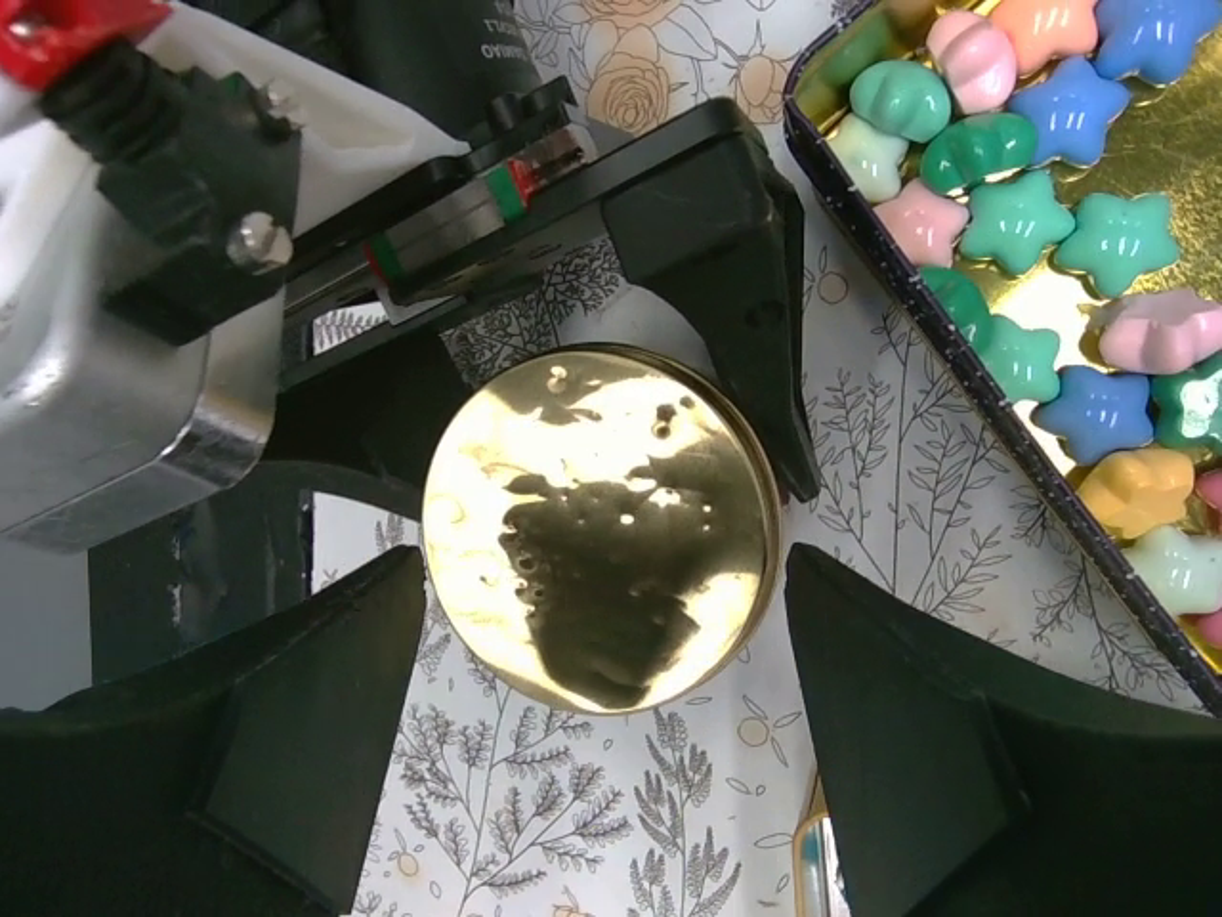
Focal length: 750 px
What's the distance to the floral cloth from the camera position (centimetres)? Number only.
=> 25.9
I'm wondering whether the round gold lid is less wide than 6 cm.
=> nope
Say the depth of the round gold lid. Measure in centimetres. Number only.
=> 16.4
